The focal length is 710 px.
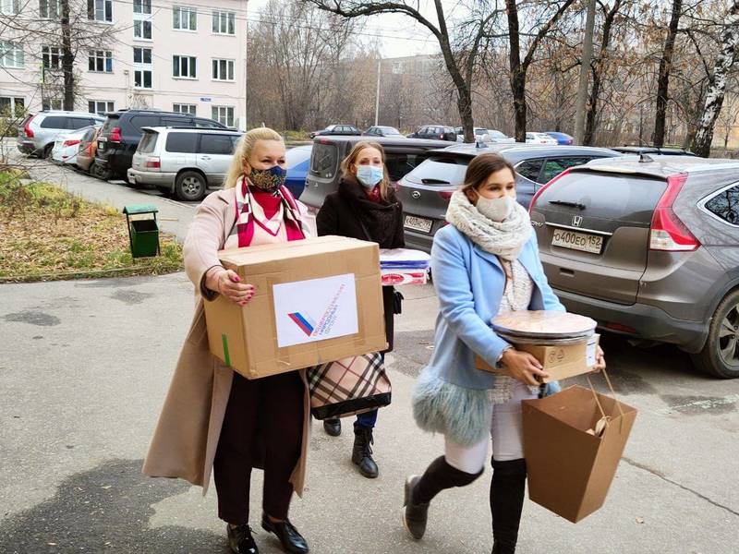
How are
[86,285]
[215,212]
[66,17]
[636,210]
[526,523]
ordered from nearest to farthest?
1. [215,212]
2. [526,523]
3. [636,210]
4. [86,285]
5. [66,17]

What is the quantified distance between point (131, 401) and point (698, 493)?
11.4 feet

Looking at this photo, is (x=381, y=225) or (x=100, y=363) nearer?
(x=381, y=225)

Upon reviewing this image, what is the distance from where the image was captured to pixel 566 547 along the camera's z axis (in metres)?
3.17

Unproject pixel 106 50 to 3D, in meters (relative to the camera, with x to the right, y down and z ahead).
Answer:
(-5.61, -4.84, 15.07)

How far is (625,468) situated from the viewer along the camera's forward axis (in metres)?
4.03

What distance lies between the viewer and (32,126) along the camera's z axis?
79.2 ft

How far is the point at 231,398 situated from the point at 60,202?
11.4 metres

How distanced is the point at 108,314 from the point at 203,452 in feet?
14.4

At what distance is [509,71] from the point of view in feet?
63.2

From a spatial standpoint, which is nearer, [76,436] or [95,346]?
[76,436]

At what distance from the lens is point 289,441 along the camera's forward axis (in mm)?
2918

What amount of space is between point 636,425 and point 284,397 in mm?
2819

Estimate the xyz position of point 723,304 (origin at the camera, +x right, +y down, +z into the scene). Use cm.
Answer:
(272, 21, 541)

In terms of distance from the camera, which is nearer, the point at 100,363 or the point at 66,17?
the point at 100,363

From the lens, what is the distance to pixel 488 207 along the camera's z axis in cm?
275

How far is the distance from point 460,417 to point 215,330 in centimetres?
100

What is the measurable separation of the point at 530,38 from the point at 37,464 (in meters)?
17.3

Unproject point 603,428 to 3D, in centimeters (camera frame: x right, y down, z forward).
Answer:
(81, 53, 244)

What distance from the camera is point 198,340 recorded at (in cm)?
280

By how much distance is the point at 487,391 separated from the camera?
2.75 metres

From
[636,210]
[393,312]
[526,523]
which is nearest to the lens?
[526,523]

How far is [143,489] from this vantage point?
11.6 feet
